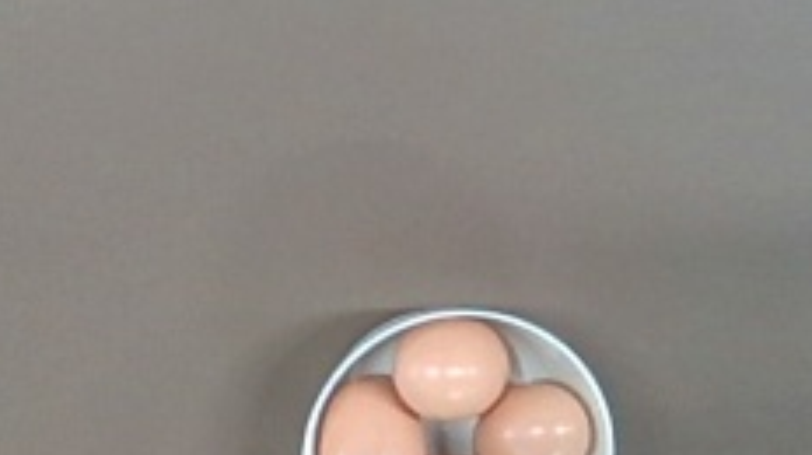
Could you tell me whether the topmost egg seen at (453, 362) would fit into a gap 20 millimetres wide? (yes/no)
No
